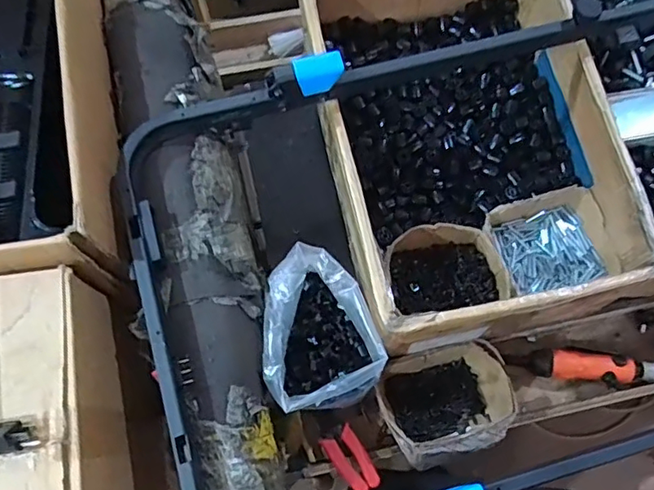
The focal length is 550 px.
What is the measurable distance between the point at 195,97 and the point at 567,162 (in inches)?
20.29

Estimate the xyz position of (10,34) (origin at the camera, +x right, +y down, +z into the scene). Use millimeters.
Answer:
(-415, -272, 796)

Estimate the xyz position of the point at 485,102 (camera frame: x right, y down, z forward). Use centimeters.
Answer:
(24.1, -21.0, 84.7)

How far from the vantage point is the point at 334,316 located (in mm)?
679

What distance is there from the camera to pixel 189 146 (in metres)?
0.660

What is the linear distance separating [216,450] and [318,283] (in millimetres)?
232

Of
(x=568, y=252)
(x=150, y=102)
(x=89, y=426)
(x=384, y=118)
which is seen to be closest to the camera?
(x=89, y=426)

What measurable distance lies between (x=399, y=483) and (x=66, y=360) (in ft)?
1.463

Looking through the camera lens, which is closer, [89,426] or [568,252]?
[89,426]

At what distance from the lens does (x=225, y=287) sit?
62.3 centimetres

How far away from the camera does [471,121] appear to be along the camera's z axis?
84.4cm

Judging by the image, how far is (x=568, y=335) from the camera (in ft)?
2.668

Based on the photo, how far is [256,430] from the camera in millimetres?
572

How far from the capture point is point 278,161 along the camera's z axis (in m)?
0.894

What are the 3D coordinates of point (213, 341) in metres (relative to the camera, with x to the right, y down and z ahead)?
(-0.119, 0.106, 0.591)

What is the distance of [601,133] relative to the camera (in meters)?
0.707

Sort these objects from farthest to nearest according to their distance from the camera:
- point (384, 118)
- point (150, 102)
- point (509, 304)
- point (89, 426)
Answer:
point (384, 118)
point (150, 102)
point (509, 304)
point (89, 426)

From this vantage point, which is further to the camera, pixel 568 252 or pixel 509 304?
pixel 568 252

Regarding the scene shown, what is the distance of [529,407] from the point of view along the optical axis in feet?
2.541

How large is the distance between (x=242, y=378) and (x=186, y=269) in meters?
0.134

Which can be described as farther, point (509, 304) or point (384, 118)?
point (384, 118)

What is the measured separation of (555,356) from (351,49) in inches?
21.94

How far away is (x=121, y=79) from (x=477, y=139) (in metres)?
0.490
